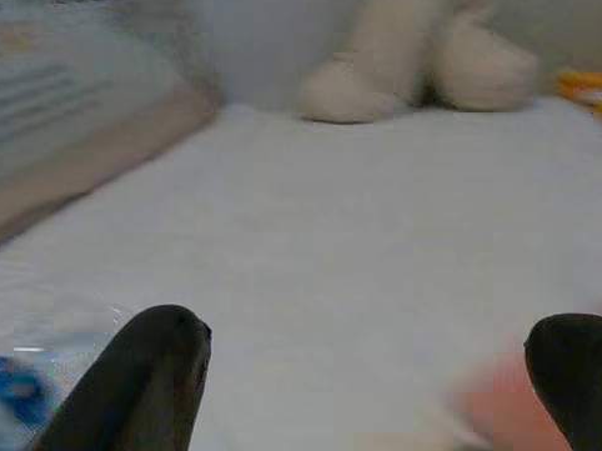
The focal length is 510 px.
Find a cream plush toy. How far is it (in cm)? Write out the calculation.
Pixel: (412, 39)
Edges: (332, 58), (535, 58)
Apparent span = 535 − 332 = 203 px
Physical span ≈ 38.7 cm
Distance from the camera = focal length × physical span ÷ apparent span = 510 × 38.7 ÷ 203 = 97.2 cm
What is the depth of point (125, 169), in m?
0.836
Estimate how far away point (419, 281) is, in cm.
45.9
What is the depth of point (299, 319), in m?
0.424
